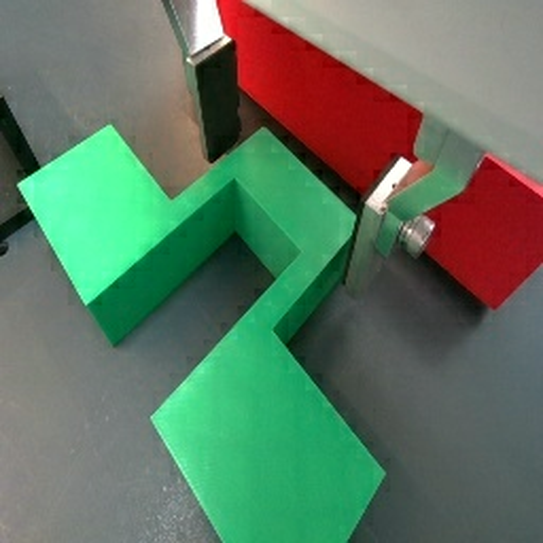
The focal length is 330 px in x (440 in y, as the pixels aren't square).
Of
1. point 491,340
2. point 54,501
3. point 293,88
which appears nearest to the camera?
point 54,501

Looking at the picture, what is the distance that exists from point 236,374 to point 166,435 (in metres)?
0.026

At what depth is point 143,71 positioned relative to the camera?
225 mm

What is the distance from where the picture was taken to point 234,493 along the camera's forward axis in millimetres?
97

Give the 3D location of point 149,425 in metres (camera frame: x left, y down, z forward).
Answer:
(0.046, 0.046, 0.132)

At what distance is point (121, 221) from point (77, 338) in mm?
46

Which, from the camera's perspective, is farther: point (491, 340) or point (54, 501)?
point (491, 340)

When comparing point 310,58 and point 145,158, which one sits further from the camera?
point 145,158

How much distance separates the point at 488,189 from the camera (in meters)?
0.130

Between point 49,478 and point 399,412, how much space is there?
0.138 metres

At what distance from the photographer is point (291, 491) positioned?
0.098 meters

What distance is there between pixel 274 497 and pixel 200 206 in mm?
88

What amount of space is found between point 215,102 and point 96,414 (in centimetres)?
11.8

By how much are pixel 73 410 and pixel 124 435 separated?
0.023m

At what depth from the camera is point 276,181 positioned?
148 mm

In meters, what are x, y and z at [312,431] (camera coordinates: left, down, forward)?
(-0.015, 0.038, 0.105)

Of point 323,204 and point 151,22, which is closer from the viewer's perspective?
point 323,204

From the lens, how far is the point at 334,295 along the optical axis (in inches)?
6.29

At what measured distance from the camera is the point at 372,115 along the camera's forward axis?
6.06 inches

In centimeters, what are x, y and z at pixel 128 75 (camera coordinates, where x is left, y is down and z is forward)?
(9.3, -9.9, 22.2)

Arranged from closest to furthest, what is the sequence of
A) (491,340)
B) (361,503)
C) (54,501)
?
(361,503) < (54,501) < (491,340)

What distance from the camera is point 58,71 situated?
0.221 metres

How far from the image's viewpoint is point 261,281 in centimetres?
16.1
